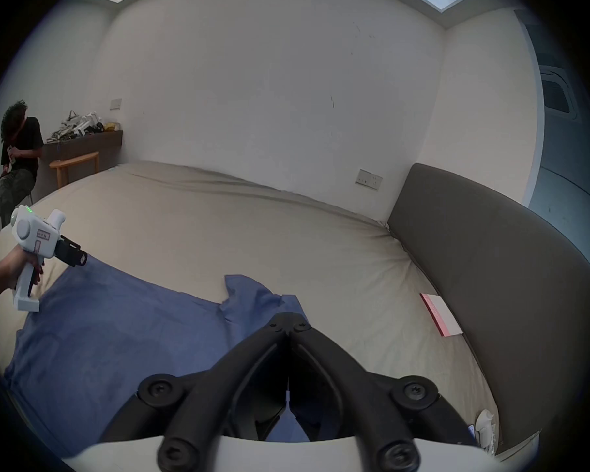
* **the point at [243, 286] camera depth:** 0.388 meters
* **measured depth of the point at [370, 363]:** 0.320 meters
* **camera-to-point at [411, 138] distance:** 0.973 meters
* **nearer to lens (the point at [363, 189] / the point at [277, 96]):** The point at [277, 96]
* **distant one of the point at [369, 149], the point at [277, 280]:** The point at [369, 149]
